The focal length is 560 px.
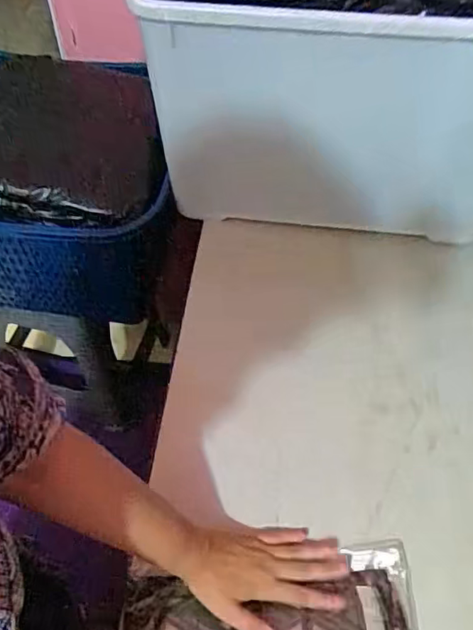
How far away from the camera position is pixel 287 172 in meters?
0.819

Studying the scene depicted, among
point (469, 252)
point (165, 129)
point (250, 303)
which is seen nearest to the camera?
point (165, 129)

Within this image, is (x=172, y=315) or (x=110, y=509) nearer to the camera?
(x=110, y=509)

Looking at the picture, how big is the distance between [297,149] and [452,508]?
49.9 centimetres

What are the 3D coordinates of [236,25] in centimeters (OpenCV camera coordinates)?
(-0.2, -29.6, 63.3)

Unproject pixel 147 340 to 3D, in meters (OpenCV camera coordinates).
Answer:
(-0.251, 0.077, 1.570)

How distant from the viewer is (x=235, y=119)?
75.8 centimetres

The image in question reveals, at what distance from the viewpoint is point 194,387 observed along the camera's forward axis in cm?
96.4

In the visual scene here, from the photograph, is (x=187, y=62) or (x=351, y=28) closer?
(x=351, y=28)

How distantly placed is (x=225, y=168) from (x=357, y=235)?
0.224m

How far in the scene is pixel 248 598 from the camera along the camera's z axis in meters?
0.546

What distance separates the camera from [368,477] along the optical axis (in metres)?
0.682

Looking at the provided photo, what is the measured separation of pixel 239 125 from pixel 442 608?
0.638 meters

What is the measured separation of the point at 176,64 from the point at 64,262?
0.380 metres

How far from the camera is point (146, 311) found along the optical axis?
1.054 metres

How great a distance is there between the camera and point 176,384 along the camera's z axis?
3.189 feet

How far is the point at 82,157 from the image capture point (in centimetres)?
105.9

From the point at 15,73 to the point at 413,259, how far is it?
739 mm

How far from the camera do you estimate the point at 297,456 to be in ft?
2.268

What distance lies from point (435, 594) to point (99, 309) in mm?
734

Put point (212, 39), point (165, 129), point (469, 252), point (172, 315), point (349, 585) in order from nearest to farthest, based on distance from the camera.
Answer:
1. point (349, 585)
2. point (212, 39)
3. point (165, 129)
4. point (469, 252)
5. point (172, 315)

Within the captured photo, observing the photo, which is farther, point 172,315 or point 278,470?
point 172,315

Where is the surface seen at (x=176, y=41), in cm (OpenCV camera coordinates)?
(-6.8, -29.5, 66.2)
